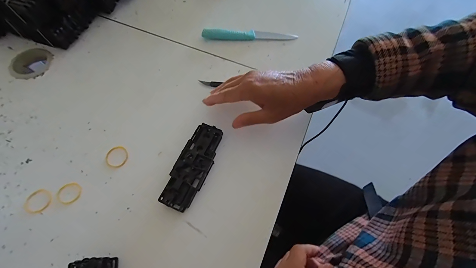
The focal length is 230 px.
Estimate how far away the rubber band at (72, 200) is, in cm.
31.2
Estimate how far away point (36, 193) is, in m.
0.303
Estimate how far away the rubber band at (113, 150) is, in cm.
33.5
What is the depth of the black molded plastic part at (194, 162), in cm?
32.2
